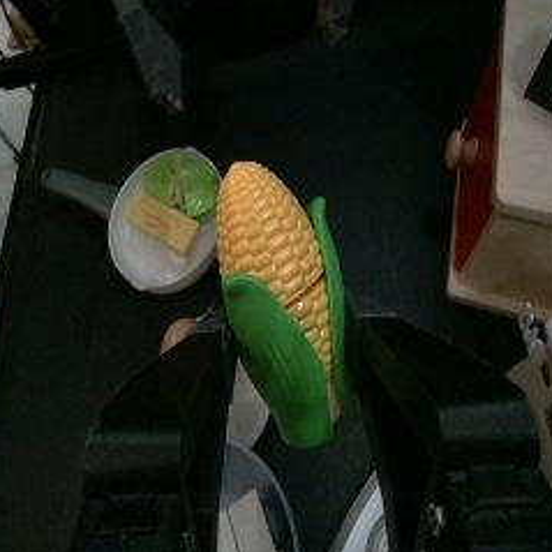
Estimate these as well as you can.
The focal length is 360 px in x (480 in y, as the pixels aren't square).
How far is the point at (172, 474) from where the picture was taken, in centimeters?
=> About 7.0 centimeters
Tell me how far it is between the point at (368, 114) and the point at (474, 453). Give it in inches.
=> About 18.4 inches
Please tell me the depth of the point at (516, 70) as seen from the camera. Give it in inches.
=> About 12.0 inches
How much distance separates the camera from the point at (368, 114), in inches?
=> About 19.3 inches
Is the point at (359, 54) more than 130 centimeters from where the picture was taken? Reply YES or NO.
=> NO
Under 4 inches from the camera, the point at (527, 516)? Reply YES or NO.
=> YES
